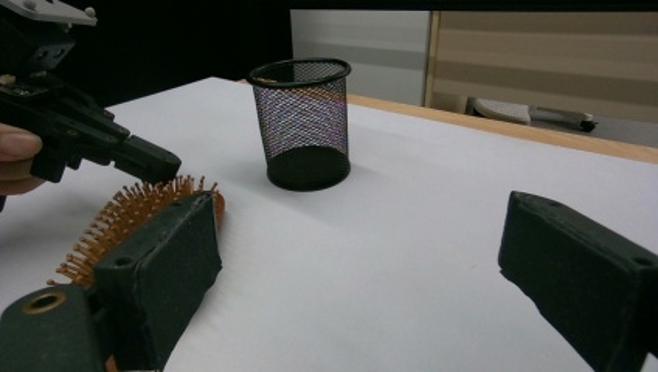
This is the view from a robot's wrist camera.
Input: depth from camera for the point at (x=377, y=205)
A rough figure will do.
Output: 28 cm from the camera.
Input: Tell me: the point at (x=557, y=247) or the point at (x=401, y=89), which is nearer the camera?
Output: Going with the point at (x=557, y=247).
Input: depth from camera for the point at (x=387, y=344)
A rough figure will do.
Output: I'd estimate 18 cm.
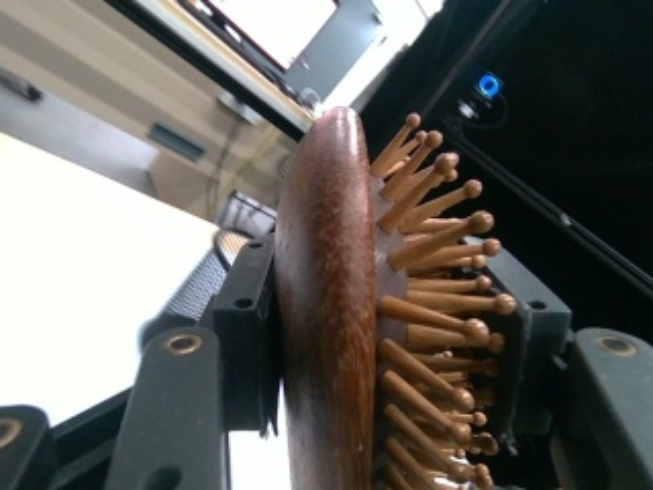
Input: depth from camera for the point at (x=543, y=233)
A rough figure will do.
Output: 126 cm from the camera.
Input: Tell me: the point at (x=419, y=470) or the point at (x=127, y=372), which is nearer the camera?
Output: Going with the point at (x=419, y=470).
Input: depth from camera for the point at (x=596, y=311)
A rough figure will do.
Output: I'd estimate 113 cm.
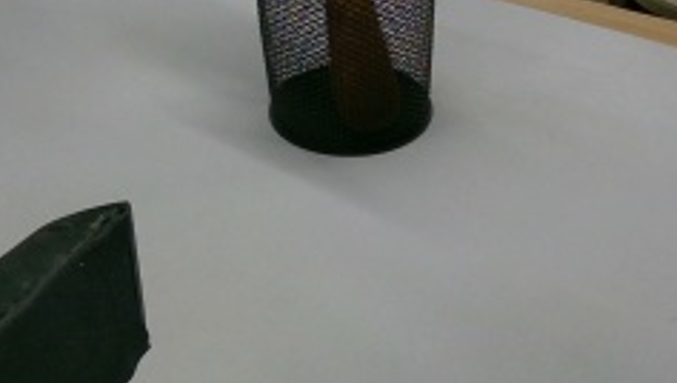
Input: depth from camera for the point at (x=298, y=261)
A rough figure will do.
Output: 24 cm from the camera.
Input: Tell me: the point at (x=444, y=161) or the point at (x=587, y=332), which is nearer the camera?
Output: Going with the point at (x=587, y=332).
Input: depth from camera for the point at (x=621, y=238)
A rough figure will do.
Output: I'd estimate 24 cm.
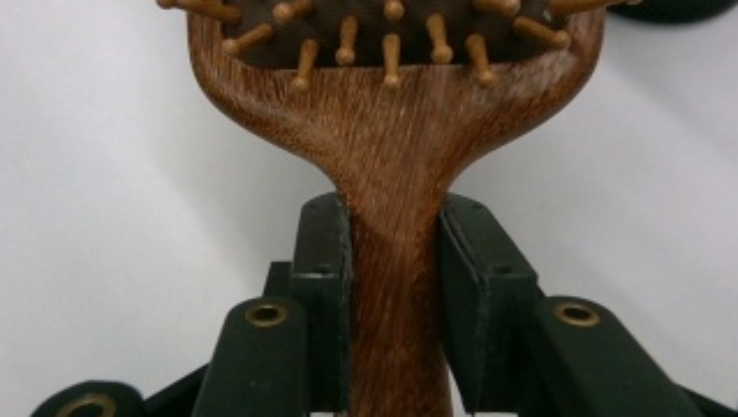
Input: depth from camera for the point at (x=419, y=304)
A rough figure will do.
Output: 8 cm from the camera.
Input: Tell me: the point at (x=720, y=378) or the point at (x=449, y=360), which is nearer the camera?
Output: Going with the point at (x=449, y=360).
Input: depth from camera for the point at (x=163, y=174)
A rough figure will do.
Output: I'd estimate 17 cm.
